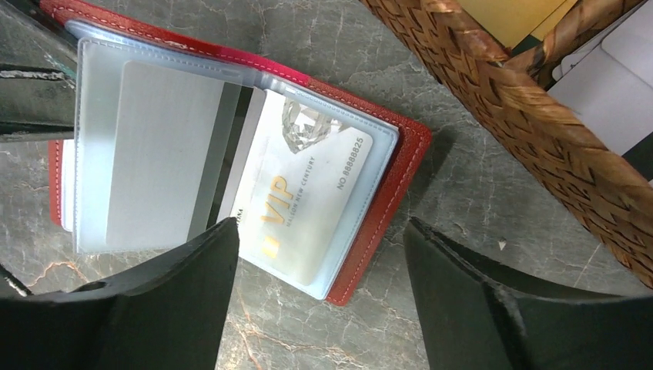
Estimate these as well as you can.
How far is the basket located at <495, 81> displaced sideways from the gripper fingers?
right by 45 mm
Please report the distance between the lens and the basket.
about 84 mm
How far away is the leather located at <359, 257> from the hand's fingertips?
about 23 mm
